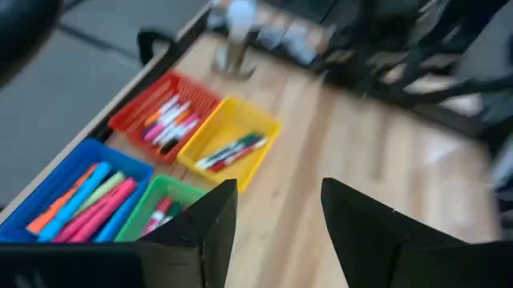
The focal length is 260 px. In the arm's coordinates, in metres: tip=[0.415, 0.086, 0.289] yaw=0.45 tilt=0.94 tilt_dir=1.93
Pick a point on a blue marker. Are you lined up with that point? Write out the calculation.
Blue marker: pixel (54, 226)
Spot straight below the gripper: (240, 279)
Offset right in the picture ~ -0.249 m
Offset up in the picture ~ 0.053 m
Picture right, in the arm's axes = (cos(yaw), sin(yaw)) = (cos(0.45), sin(0.45)) = (0.900, 0.435)
Picture up, in the arm's axes = (-sin(yaw), cos(yaw)) = (-0.435, 0.900)
Move = offset right * picture right + offset up * picture up = -0.249 * (0.900, 0.435) + 0.053 * (-0.435, 0.900) = (-0.247, -0.061) m
New position = tip + move = (0.415, 0.086) + (-0.247, -0.061) = (0.168, 0.025) m
Distance to move = sqrt((-0.247)**2 + (-0.061)**2) = 0.254 m
Lined up (within 0.02 m)? 0.254 >= 0.02, so no
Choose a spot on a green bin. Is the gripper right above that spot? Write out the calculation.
Green bin: pixel (166, 186)
Spot straight below the gripper: (240, 279)
Offset right in the picture ~ -0.115 m
Offset up in the picture ~ 0.114 m
Picture right, in the arm's axes = (cos(yaw), sin(yaw)) = (cos(0.45), sin(0.45)) = (0.900, 0.435)
Picture up, in the arm's axes = (-sin(yaw), cos(yaw)) = (-0.435, 0.900)
Move = offset right * picture right + offset up * picture up = -0.115 * (0.900, 0.435) + 0.114 * (-0.435, 0.900) = (-0.153, 0.053) m
New position = tip + move = (0.415, 0.086) + (-0.153, 0.053) = (0.262, 0.139) m
Distance to move = sqrt((-0.153)**2 + 0.053**2) = 0.162 m
Lined up (within 0.02 m)? 0.162 >= 0.02, so no
